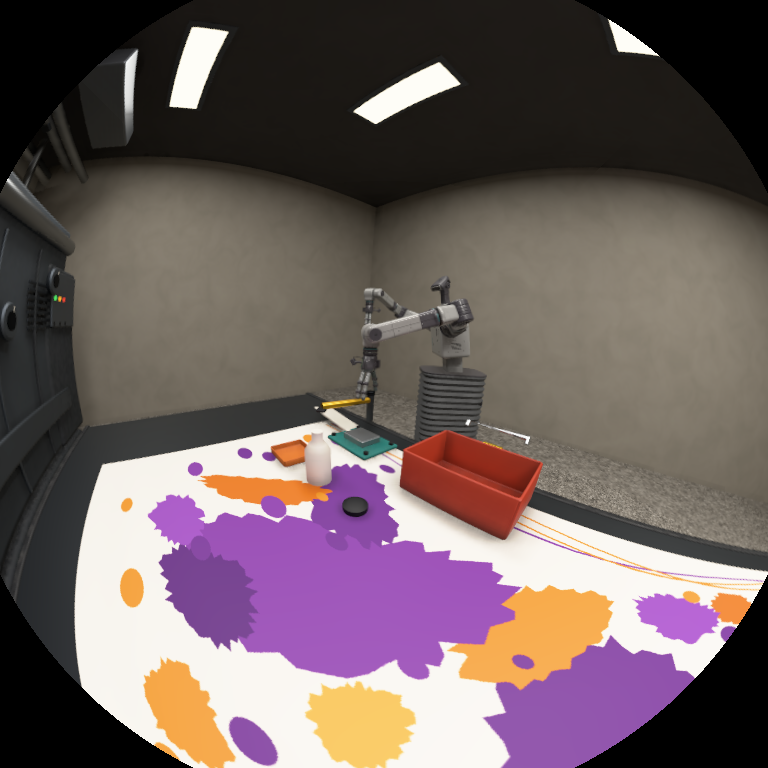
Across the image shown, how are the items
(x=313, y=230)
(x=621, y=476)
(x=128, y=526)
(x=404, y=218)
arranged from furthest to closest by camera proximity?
(x=404, y=218)
(x=313, y=230)
(x=621, y=476)
(x=128, y=526)

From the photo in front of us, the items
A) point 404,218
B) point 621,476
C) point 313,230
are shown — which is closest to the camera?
point 621,476

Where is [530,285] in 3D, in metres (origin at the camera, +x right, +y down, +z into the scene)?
(1.803, -1.212, 2.669)

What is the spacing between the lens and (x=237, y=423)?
3.068 ft

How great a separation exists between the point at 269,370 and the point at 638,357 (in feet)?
15.940

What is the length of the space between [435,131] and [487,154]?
767mm

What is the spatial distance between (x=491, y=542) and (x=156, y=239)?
408.2cm

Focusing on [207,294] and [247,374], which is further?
[247,374]

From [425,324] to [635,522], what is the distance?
0.956 m

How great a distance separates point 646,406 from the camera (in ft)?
5.864

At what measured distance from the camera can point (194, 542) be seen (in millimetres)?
332

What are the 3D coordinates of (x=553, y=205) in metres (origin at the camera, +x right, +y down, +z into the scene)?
(2.118, -2.231, 2.188)

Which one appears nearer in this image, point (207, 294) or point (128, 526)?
point (128, 526)

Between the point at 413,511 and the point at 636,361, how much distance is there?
119.85 inches

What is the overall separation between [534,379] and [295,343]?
345.9 centimetres

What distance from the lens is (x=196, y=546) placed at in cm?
32.5

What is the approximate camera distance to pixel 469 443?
2.226 feet

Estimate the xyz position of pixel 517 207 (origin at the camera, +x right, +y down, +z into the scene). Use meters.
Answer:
(1.763, -2.330, 2.534)

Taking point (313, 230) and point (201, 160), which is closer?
point (201, 160)

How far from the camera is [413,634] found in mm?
238

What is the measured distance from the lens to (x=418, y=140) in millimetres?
2137

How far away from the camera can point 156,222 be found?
1902mm

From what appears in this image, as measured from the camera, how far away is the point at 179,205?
2.041 metres
